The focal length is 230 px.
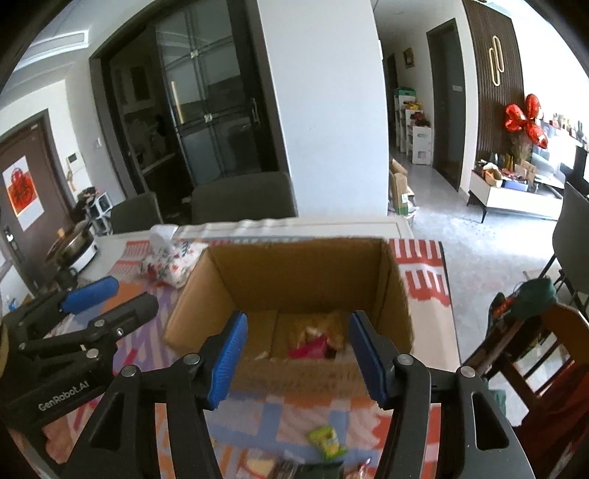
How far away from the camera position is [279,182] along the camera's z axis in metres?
0.64

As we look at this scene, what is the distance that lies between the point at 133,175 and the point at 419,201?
278.6 cm

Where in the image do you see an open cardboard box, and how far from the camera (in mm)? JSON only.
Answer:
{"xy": [309, 276], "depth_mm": 297}

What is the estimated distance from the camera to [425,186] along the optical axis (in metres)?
2.27

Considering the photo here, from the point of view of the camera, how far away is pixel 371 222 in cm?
55.2

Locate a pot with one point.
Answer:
(76, 245)

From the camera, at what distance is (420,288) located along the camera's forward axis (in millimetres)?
361

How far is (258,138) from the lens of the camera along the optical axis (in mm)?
1276

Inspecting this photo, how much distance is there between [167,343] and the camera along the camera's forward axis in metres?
0.18

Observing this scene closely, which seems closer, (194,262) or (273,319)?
(273,319)

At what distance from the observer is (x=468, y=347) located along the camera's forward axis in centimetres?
86.7

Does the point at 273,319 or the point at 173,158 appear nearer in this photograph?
the point at 273,319

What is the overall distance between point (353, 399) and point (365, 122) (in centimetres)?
123.4

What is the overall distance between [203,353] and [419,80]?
4.04 meters

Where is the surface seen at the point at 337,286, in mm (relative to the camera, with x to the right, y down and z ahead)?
(54, 44, 302)

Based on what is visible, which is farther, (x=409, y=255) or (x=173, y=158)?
(x=173, y=158)

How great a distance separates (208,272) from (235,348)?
0.21 metres

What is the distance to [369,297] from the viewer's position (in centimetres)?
31.0

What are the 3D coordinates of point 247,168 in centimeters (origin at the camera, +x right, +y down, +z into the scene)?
(-34.3, -58.0, 144.6)
